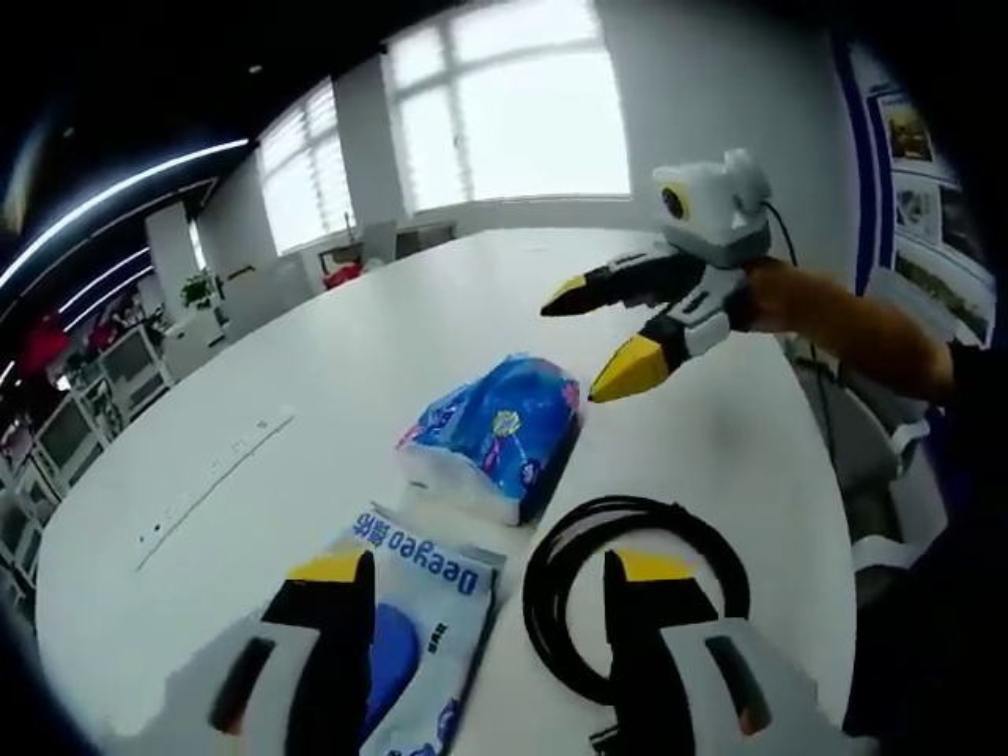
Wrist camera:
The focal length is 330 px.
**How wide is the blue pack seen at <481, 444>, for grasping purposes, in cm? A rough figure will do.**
9 cm

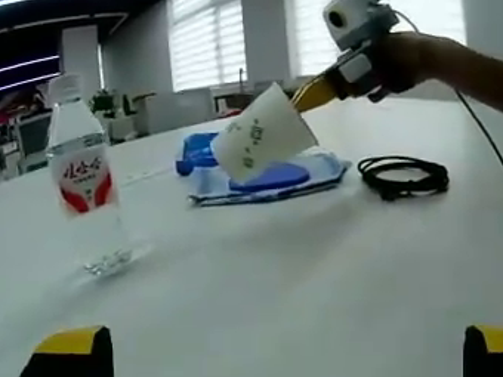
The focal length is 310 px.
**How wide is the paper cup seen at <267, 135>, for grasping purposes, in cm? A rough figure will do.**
5 cm

